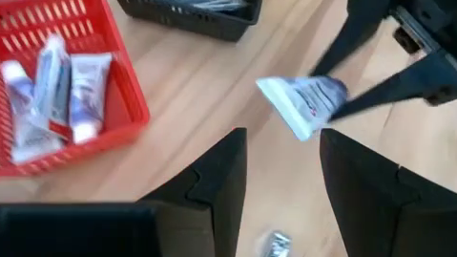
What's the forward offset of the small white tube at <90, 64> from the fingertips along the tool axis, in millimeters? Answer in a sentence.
Measured along the approach axis, the fingertips are short of the small white tube at <90, 64> by 176 millimeters.

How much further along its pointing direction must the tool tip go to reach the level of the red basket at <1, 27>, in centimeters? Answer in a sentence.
Counting only the direction the gripper points, the red basket at <1, 27> is ahead of the jaw tips by 17.1 centimeters.

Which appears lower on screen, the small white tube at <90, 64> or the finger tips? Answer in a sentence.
The finger tips are lower in the image.

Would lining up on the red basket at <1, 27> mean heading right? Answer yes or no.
No

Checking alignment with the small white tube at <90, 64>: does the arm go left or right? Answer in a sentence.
Aligning the TCP with the small white tube at <90, 64> requires a shift to the left.

